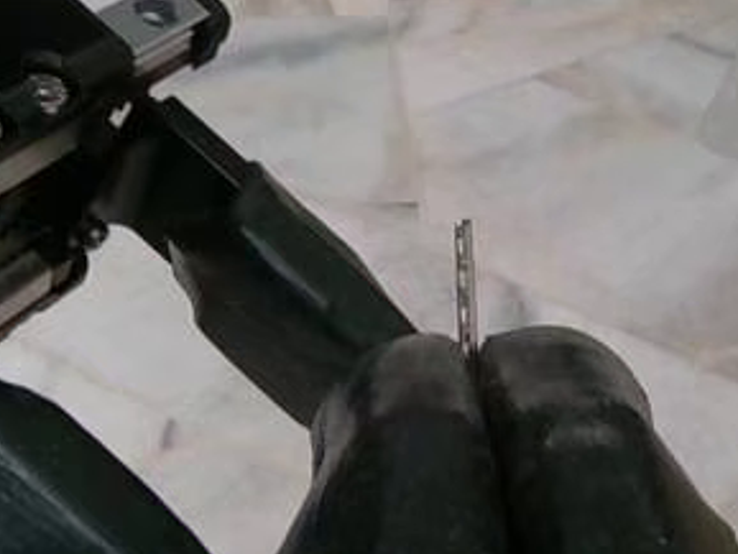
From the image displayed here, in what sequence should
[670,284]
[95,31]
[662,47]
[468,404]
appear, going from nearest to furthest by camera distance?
[468,404], [95,31], [670,284], [662,47]

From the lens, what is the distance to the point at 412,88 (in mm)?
1189

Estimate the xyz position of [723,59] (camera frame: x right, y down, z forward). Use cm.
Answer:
(43.2, -26.4, 122.9)

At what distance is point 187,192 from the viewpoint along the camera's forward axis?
16.3cm

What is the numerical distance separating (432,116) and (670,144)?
0.876 ft

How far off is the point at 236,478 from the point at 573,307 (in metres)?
0.361

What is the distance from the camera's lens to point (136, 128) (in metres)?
0.159

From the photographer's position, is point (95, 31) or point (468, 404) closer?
point (468, 404)

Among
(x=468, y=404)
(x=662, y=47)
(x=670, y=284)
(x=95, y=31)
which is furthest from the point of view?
(x=662, y=47)

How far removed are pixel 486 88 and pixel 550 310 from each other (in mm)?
324

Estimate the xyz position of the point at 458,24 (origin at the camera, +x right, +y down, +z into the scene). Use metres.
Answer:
(0.111, -0.309, 1.267)

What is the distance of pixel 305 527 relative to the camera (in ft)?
0.216

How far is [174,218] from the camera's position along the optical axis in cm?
16.6

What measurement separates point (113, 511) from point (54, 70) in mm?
59

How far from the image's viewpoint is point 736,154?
1122mm

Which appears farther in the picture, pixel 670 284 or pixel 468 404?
pixel 670 284

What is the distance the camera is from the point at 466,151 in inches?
44.17

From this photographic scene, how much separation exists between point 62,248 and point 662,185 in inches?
39.35

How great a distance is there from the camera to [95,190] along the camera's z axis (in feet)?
0.530

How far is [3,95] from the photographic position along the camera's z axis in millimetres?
131

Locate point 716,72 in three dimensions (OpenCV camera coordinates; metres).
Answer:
(0.416, -0.245, 1.211)

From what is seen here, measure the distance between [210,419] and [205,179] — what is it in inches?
30.32
